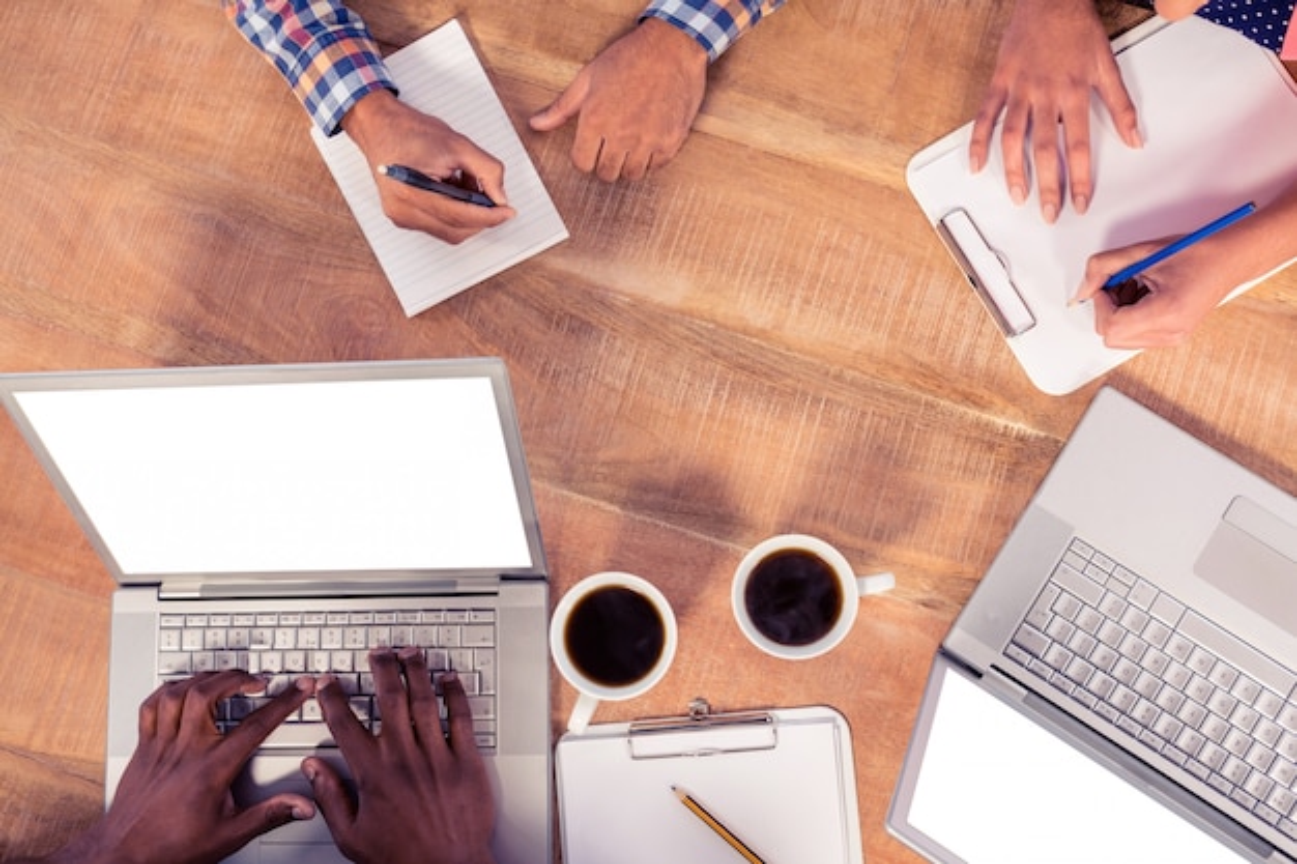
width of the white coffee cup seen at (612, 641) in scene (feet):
0.3
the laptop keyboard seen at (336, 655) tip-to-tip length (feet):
0.9
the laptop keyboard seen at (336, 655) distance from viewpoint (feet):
4.4
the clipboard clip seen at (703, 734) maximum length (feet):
0.4
